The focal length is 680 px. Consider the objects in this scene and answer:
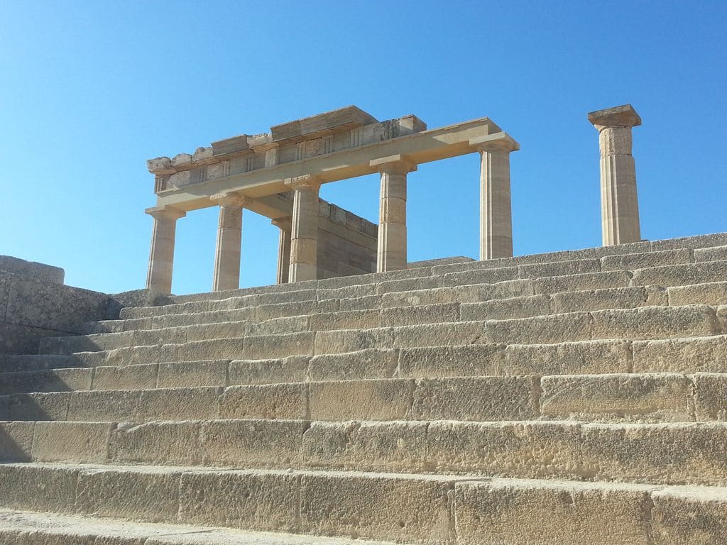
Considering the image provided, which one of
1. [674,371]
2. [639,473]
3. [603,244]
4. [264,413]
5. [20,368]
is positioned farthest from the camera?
[603,244]

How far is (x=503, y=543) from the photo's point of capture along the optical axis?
414cm

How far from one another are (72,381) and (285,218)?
18.0 m

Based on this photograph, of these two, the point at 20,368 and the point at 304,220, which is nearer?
the point at 20,368

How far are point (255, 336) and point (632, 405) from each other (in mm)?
5040

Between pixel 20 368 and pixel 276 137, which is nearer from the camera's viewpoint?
pixel 20 368

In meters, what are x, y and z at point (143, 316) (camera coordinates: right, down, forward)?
(-3.73, 0.74, 11.59)

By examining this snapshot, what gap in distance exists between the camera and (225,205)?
2330cm

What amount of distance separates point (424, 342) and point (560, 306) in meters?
1.45

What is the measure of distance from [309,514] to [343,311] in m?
3.96

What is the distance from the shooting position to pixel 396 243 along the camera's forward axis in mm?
19469

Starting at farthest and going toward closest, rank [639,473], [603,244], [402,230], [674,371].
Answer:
[402,230], [603,244], [674,371], [639,473]

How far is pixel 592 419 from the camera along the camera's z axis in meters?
5.02

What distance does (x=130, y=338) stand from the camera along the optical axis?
9.98 metres

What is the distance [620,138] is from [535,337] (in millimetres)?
11722

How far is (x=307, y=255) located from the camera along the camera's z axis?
20.8m

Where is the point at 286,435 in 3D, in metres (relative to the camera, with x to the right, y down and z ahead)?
(-0.66, 1.40, 5.89)

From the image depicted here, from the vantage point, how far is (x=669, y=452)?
4.26 m

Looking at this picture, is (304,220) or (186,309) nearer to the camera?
(186,309)

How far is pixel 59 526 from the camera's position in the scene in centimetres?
530

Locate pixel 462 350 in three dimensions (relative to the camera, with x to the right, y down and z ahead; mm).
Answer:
(892, 707, 6164)

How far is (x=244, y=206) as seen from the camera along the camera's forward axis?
24188mm

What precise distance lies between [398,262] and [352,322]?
433 inches
